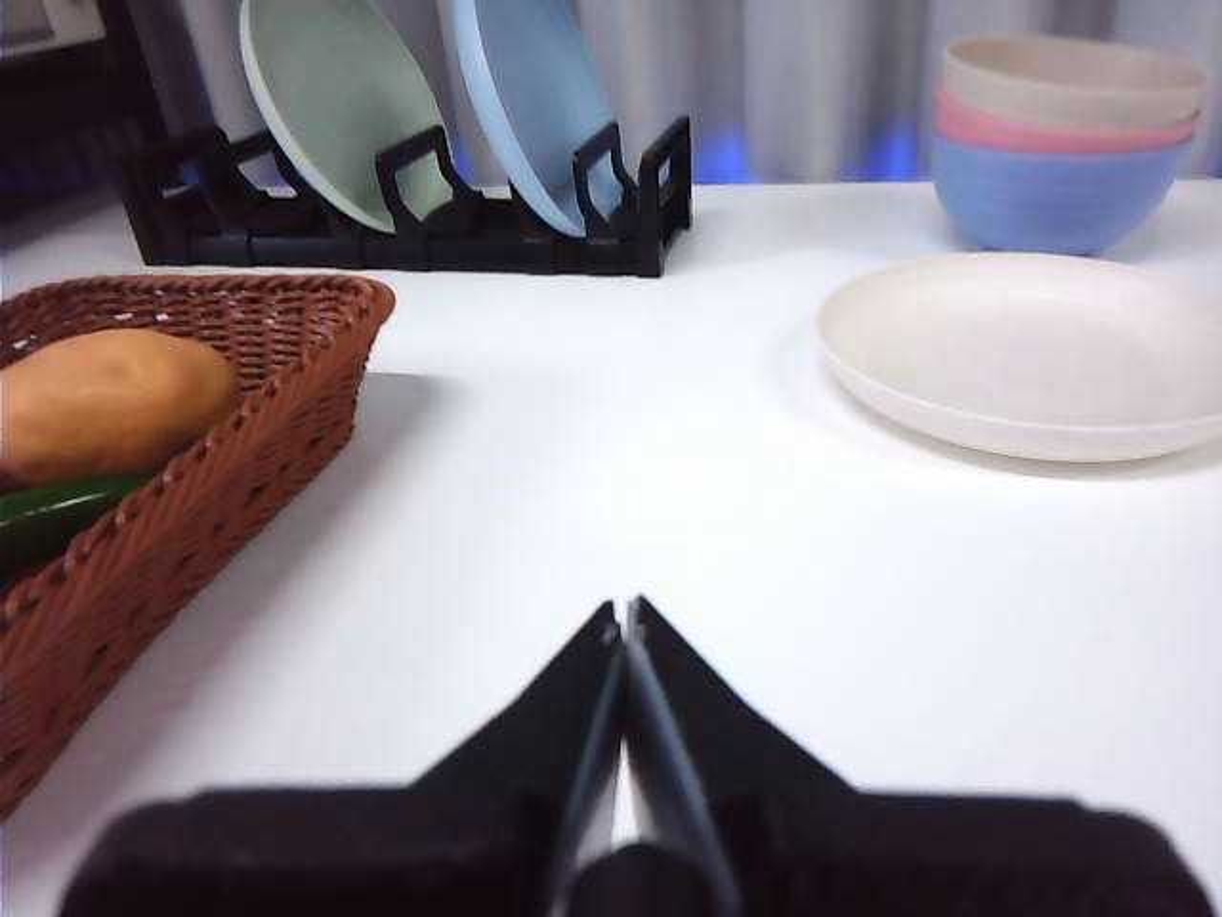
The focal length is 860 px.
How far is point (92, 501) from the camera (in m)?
0.320
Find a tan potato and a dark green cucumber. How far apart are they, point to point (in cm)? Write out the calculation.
Tan potato: at (104, 402), depth ≈ 32.0 cm
Dark green cucumber: at (41, 516), depth ≈ 30.9 cm
Difference across the image ≈ 4.5 cm
Depth difference = 32.0 - 30.9 = 1.1 cm
Straight-line distance = √(difference across the image² + depth difference²) = √(4.5² + 1.1²) = 4.6 cm
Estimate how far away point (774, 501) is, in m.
0.352
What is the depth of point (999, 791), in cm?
23.2
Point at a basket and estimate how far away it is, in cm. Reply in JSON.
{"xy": [83, 616], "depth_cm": 25.0}
